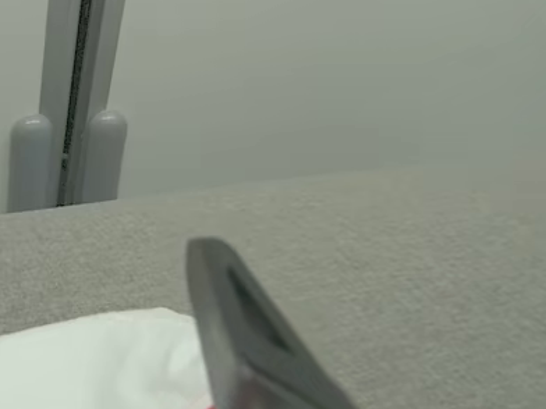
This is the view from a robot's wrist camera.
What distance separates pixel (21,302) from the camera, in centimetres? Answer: 24.8 cm
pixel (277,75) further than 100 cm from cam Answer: No
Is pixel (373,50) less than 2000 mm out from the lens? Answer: Yes
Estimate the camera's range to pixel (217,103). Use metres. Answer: 0.718 m
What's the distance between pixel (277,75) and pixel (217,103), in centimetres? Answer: 6.9 cm
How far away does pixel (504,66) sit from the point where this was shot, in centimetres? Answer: 91.5 cm
